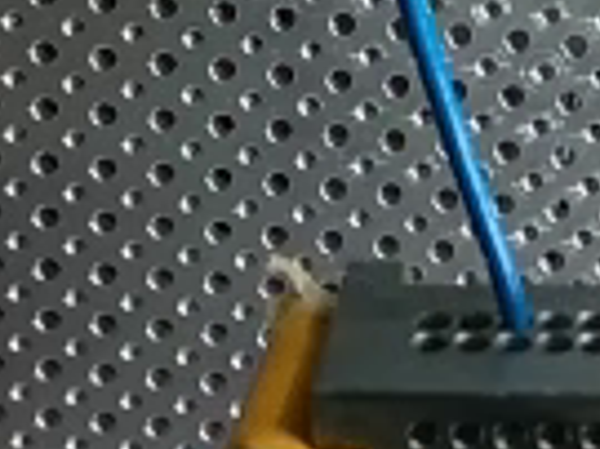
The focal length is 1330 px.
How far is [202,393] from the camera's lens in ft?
1.69

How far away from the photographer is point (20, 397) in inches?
20.76

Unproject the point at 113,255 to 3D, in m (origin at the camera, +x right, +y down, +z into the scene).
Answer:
(-0.065, 0.011, 0.499)

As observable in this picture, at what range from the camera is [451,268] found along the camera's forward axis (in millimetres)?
482

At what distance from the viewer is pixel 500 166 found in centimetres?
46.4

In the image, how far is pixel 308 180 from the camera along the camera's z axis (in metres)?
0.48

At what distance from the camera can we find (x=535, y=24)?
1.454 ft

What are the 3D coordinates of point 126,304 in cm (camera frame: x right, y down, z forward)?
(-6.1, 2.9, 50.7)

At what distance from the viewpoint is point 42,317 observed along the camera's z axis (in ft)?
1.69

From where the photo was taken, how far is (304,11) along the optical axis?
454 mm

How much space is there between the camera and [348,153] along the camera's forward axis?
471mm

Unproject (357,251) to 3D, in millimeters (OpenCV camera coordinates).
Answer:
(21, 10, 485)
